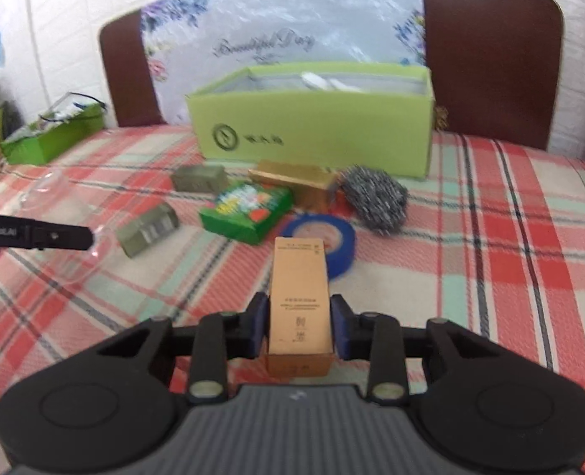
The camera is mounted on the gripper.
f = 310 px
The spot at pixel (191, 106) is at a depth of 13.3 inches.
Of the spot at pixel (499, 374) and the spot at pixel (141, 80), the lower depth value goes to the spot at pixel (499, 374).
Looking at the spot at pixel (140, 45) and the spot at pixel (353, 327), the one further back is the spot at pixel (140, 45).
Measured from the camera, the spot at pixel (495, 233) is 9.1 inches away.
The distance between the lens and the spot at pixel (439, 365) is 2.8 inches.
